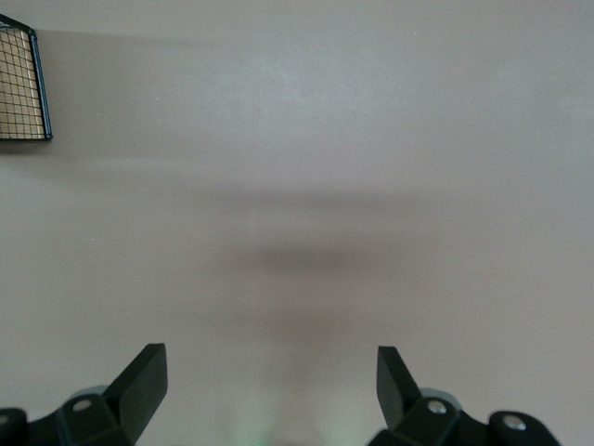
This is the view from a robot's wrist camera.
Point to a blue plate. I don't see a blue plate.
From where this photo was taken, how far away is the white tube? I don't see the white tube anywhere in the frame.
At which pixel can you see the tray, and how far away, in centimeters? (23, 88), 51.1 centimetres
Say which is more distant from the camera: point (183, 111) or point (534, 385). point (534, 385)
